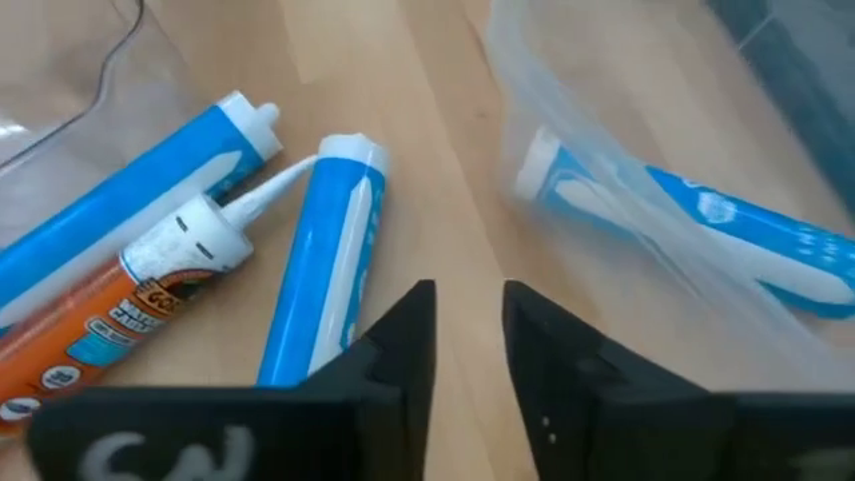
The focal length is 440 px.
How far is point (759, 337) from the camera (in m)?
0.28
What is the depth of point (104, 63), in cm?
34.2
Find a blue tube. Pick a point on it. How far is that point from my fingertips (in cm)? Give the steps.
Where the fingertips would meet: pixel (470, 317), depth ≈ 10.9 cm
Blue tube: pixel (315, 314), depth ≈ 25.2 cm
Ahead = object depth - fingertip depth = 25.2 - 10.9 = 14.3 cm
Right of the fingertips ≈ -7.5 cm
Down from the fingertips ≈ 2.3 cm
Total distance = sqrt(ahead^2 + right^2 + down^2) = sqrt(14.3^2 + (-7.5)^2 + 2.3^2) = 16.3 cm
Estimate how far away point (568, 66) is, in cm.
33.6
